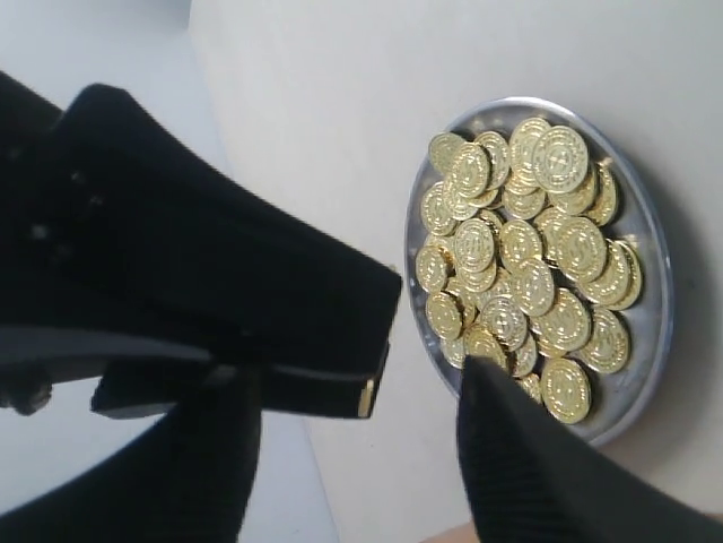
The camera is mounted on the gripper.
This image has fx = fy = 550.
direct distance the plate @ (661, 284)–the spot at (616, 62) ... 106 mm
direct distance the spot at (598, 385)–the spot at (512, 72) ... 179 mm
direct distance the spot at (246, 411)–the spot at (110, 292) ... 33 mm
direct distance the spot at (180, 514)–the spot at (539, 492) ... 46 mm
